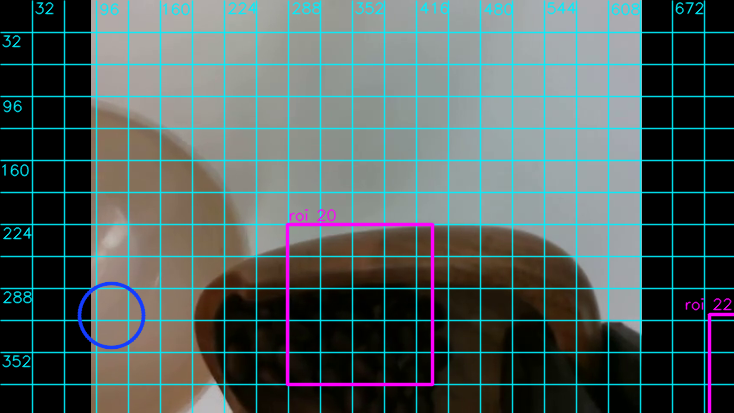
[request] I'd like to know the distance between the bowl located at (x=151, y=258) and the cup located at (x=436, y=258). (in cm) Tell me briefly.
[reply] 25.8 centimetres or so.
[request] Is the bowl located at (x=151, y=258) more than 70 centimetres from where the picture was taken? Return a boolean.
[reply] false
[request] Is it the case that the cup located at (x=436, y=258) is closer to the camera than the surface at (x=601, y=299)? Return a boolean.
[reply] true
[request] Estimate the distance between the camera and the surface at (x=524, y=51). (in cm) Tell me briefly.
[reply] Roughly 39.2 centimetres from the viewpoint.
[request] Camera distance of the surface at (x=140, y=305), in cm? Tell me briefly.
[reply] 31.9 centimetres or so.
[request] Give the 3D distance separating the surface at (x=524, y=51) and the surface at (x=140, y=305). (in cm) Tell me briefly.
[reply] roughly 31.7 centimetres
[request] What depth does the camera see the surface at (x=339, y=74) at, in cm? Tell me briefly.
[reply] The depth is 36.3 centimetres.
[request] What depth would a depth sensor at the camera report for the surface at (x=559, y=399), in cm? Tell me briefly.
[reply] It's roughly 8.5 centimetres from the lens.
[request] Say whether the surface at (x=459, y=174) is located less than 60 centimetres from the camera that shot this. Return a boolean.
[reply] true
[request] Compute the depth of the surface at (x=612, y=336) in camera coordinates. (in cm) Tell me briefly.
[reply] Maybe 11.1 centimetres.
